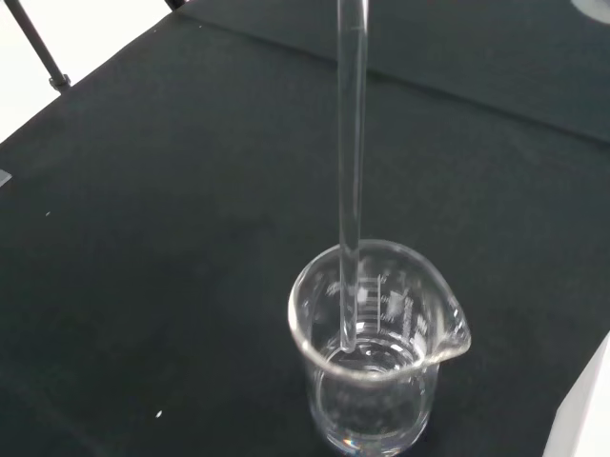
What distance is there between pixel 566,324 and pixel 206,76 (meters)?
0.355 m
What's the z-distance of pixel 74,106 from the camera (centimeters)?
50.8 cm
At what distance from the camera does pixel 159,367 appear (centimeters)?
34.3 cm
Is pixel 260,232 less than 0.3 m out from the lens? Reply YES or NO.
NO
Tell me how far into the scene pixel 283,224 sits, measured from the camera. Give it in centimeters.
40.3 cm
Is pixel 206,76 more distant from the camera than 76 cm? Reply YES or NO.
NO
